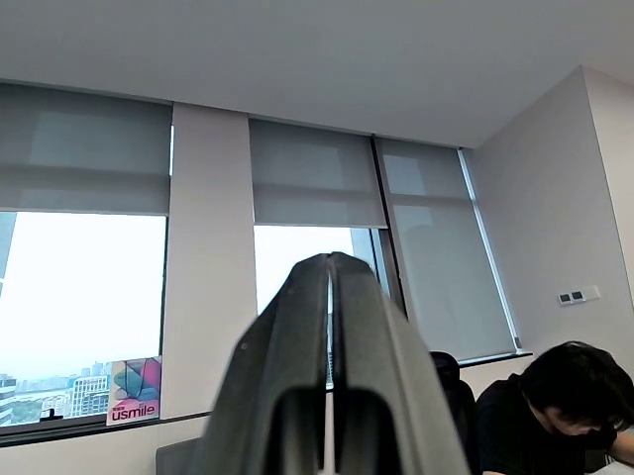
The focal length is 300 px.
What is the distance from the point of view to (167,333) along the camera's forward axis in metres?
1.53

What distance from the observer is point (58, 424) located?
137.4 centimetres

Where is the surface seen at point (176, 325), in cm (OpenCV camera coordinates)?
(-74.7, 38.3, 155.5)

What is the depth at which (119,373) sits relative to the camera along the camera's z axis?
1471 millimetres

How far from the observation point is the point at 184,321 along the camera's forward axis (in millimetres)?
1571

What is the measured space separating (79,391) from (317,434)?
76.11 inches

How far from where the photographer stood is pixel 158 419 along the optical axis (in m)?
1.45

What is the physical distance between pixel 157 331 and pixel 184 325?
7.43 inches

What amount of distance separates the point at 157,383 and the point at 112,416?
8.74 inches

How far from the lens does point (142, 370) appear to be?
58.98 inches

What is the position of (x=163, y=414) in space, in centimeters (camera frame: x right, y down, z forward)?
(-74.7, 77.5, 142.9)

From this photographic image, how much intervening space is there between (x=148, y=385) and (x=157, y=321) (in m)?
0.32

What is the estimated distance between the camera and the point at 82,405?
4.723 ft

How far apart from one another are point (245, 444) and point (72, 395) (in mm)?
1947

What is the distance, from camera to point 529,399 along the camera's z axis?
900mm

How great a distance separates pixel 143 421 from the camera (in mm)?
1437

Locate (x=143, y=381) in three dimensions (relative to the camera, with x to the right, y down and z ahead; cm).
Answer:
(-87.8, 64.4, 148.4)

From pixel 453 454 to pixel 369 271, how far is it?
0.134ft
